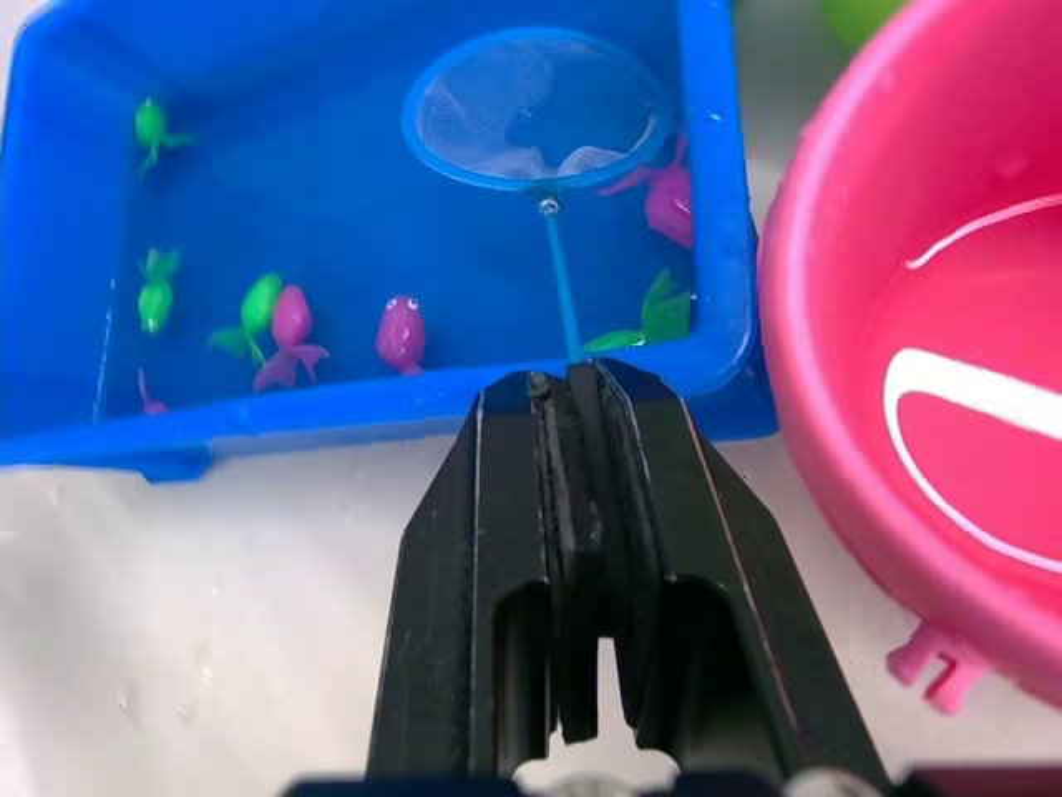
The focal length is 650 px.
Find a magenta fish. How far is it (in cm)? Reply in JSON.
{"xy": [292, 319], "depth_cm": 22.8}
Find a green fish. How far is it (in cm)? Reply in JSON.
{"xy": [238, 341], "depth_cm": 24.9}
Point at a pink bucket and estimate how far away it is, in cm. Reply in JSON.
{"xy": [913, 249], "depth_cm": 14.4}
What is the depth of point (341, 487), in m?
0.23
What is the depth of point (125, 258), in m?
0.28
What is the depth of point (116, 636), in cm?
26.4
